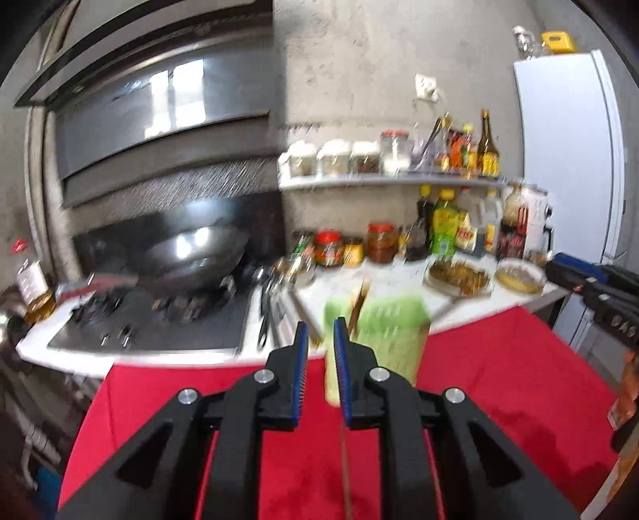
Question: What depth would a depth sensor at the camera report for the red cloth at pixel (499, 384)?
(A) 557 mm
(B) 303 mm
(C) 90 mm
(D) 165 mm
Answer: (B)

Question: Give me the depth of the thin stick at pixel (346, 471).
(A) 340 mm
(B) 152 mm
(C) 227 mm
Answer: (C)

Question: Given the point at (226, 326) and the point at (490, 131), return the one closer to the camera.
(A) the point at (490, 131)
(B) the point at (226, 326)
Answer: (B)

